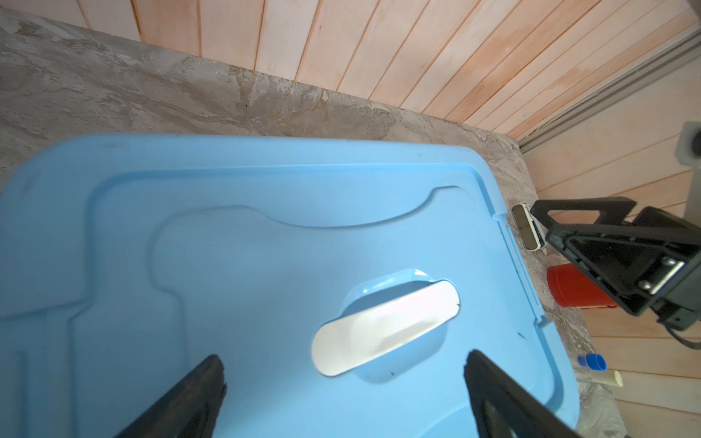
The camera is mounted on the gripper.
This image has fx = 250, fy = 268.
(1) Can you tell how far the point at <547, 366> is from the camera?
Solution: 8.2 in
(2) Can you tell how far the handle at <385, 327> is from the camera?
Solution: 5.8 in
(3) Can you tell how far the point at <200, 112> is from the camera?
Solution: 12.7 in
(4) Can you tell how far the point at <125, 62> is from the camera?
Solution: 11.8 in
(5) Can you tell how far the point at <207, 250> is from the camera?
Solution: 4.7 in
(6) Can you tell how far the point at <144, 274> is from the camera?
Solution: 4.2 in
